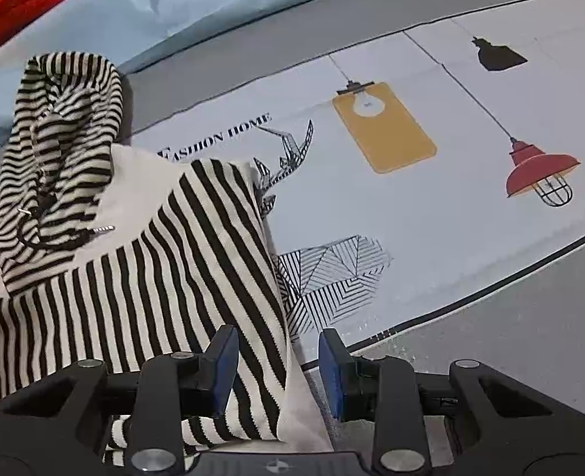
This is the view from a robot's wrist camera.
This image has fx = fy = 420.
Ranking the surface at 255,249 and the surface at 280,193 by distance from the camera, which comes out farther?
The surface at 280,193 is the farther one.
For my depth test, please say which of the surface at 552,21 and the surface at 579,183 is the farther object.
The surface at 552,21 is the farther one.
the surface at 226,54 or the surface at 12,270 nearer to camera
The surface at 12,270, by the look of it.
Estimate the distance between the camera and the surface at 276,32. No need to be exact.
It's roughly 50 centimetres from the lens.
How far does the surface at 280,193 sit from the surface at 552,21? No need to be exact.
The distance is about 41 centimetres.
